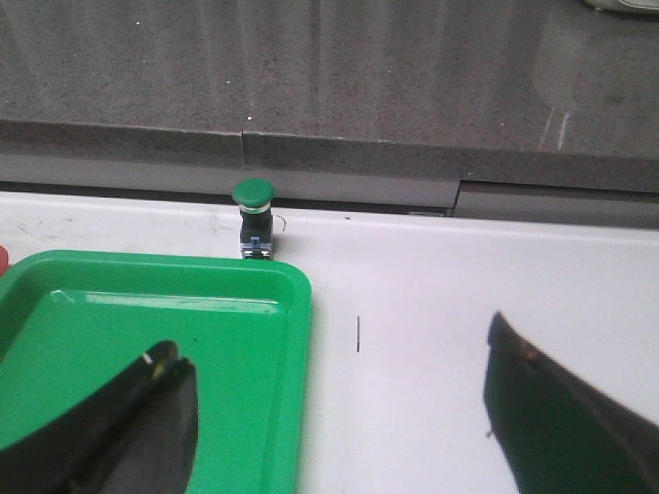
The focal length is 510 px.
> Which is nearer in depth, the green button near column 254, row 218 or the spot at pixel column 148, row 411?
The spot at pixel column 148, row 411
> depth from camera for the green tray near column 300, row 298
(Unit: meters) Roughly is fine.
Roughly 0.43 m
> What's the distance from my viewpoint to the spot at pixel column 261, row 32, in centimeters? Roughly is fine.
Roughly 69 cm
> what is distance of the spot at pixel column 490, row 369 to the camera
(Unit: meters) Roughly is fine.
Roughly 0.11 m
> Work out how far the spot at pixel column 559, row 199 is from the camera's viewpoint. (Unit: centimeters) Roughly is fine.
Roughly 54 cm
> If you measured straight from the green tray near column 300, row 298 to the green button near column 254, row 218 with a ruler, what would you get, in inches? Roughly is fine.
Roughly 4 in
